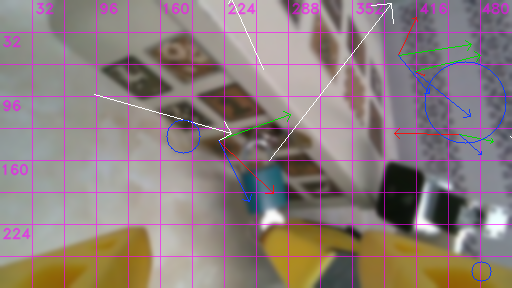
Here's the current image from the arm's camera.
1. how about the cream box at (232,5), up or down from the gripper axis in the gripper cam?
That's a move up.
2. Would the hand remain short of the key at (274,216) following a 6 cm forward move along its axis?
yes
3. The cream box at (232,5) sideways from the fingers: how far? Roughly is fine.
1 cm to the left, more or less.
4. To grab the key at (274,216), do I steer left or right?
Right, no doubt.
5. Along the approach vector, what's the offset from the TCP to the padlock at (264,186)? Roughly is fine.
The padlock at (264,186): 9 cm.
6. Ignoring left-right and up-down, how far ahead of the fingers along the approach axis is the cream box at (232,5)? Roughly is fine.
About 8 cm along the axis.
